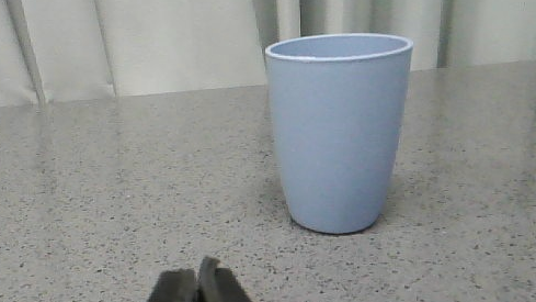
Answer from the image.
Operator: Quick check: width of the blue cup, in cm?
Robot: 6.8 cm
Operator: I'm curious how long the blue cup is. I need it in cm.
Robot: 12.2 cm
Operator: For this image, determine the depth of the blue cup. I need it in cm.
Robot: 28.2 cm
